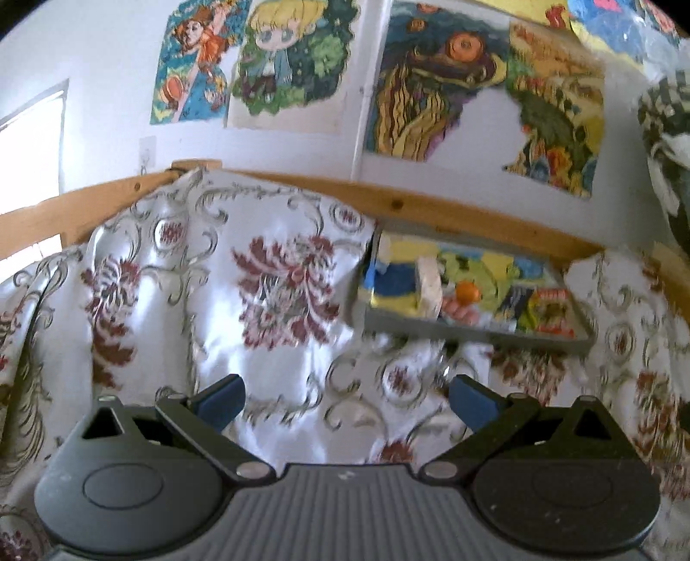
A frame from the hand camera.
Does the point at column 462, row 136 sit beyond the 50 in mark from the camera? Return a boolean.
false
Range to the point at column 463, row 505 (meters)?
The depth is 0.048 m.
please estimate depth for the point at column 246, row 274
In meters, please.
I'd say 0.369 m.
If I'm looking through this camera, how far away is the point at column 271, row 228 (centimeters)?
About 42.9 cm from the camera.
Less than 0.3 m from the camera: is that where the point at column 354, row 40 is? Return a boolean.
false
